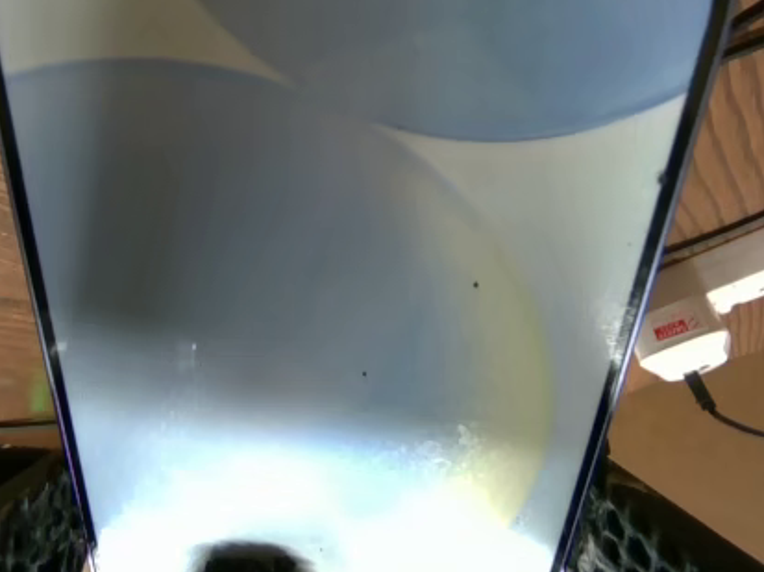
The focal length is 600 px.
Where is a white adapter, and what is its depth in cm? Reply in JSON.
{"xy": [759, 263], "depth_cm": 34.2}
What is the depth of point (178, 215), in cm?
7.2
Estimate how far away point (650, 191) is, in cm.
6.9
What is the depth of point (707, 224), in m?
0.326
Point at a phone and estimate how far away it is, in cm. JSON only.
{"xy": [345, 132], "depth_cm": 6.9}
